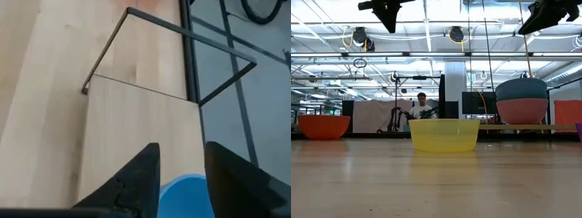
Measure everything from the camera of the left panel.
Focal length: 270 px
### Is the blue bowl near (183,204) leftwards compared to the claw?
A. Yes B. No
B

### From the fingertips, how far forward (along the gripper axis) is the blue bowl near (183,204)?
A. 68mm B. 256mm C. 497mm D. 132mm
D

